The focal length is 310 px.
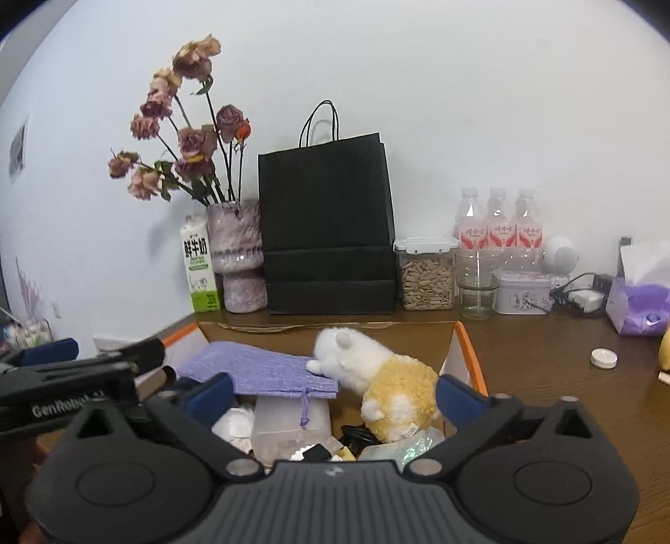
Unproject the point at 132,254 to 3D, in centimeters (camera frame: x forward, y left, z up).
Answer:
(84.9, 66.4, 15.5)

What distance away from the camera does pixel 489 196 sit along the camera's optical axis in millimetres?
554

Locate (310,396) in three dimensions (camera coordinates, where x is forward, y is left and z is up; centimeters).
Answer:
(24.5, 2.1, -7.7)

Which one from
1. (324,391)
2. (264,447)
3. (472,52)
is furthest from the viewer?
(472,52)

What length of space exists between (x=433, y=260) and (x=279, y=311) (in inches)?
12.50

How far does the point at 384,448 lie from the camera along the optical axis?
17.9 cm

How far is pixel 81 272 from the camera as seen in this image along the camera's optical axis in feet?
3.145

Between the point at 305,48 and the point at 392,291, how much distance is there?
59.5 cm

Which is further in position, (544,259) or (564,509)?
(544,259)

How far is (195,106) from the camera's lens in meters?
0.648

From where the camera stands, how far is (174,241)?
0.787 meters

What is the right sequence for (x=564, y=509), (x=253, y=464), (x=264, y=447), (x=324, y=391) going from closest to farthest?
(x=564, y=509)
(x=253, y=464)
(x=264, y=447)
(x=324, y=391)

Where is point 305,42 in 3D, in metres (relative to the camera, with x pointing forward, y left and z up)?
(0.536, 0.073, 0.608)

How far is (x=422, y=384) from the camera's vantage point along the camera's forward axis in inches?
8.26

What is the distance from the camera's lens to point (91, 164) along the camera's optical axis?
31.33 inches

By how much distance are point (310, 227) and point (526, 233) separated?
0.424m

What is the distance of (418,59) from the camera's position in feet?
1.633

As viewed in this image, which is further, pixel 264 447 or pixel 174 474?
pixel 264 447

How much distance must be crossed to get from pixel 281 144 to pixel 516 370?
637 millimetres

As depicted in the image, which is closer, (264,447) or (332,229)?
(264,447)

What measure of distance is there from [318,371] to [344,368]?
2.7 cm

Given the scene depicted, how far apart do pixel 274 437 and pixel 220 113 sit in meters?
0.540

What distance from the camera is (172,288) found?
2.746ft
